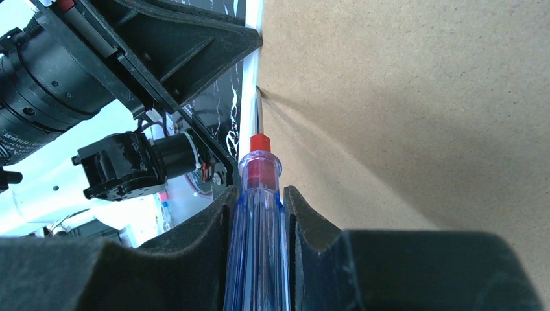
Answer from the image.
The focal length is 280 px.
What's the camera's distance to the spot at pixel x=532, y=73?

Approximately 9.5 centimetres

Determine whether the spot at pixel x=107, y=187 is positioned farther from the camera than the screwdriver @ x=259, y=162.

Yes

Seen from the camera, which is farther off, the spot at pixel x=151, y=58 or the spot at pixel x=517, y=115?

The spot at pixel x=151, y=58

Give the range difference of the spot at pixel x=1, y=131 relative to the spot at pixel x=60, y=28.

Approximately 2.9 centimetres

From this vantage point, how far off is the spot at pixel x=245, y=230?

Approximately 11.4 centimetres

